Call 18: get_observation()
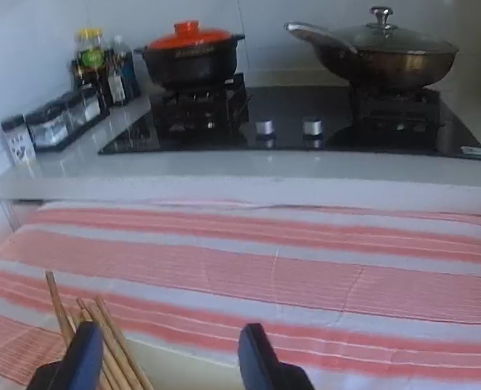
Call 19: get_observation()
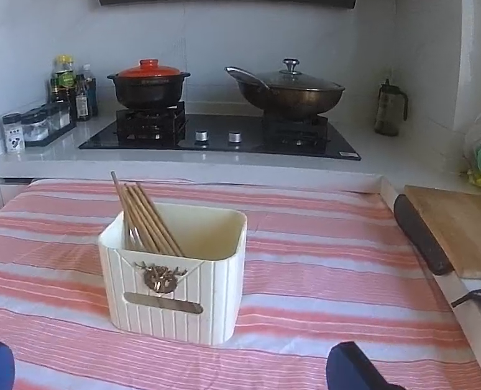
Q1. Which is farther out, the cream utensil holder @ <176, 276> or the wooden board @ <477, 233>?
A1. The wooden board.

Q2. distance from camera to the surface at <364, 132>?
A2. ~49.8 inches.

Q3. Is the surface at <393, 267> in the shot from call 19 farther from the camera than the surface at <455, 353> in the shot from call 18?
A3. Yes.

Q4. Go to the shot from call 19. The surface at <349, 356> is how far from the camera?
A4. ~4.4 inches.

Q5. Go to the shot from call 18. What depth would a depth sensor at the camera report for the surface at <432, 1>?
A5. ~33.3 inches.

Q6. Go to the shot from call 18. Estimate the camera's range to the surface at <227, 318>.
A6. ~15.9 inches.

